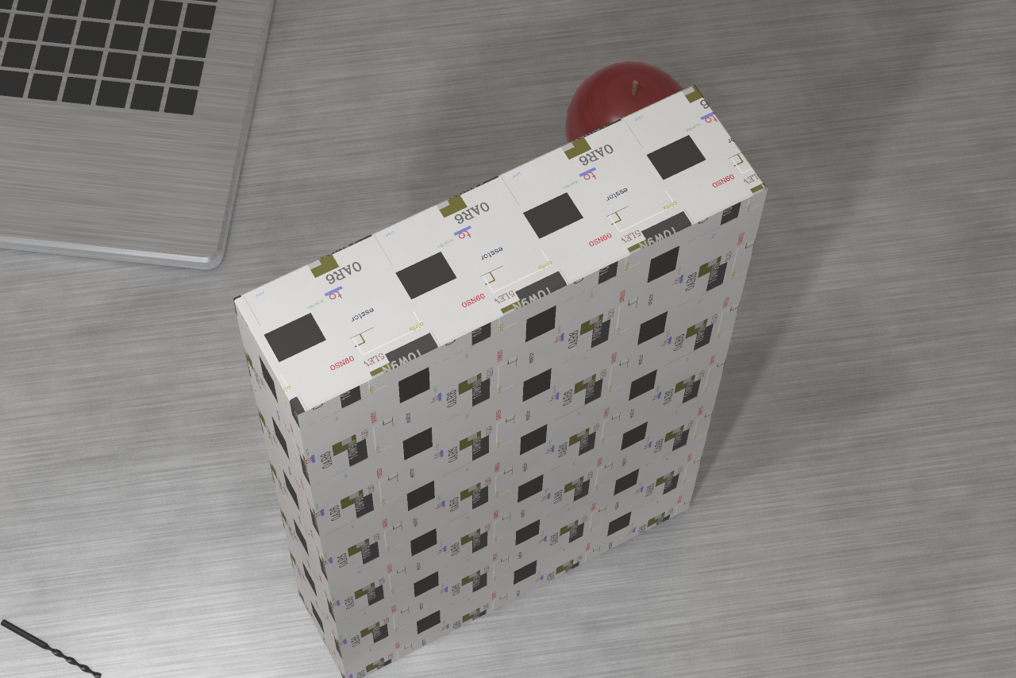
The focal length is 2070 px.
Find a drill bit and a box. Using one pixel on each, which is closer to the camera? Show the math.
Drill bit: at (47, 647), depth ≈ 100.6 cm
Box: at (502, 378), depth ≈ 78.6 cm
Comparison: 78.6 < 100.6
Closer to the camera: box
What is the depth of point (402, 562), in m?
0.898
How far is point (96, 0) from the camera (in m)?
1.166
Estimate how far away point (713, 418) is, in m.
1.070
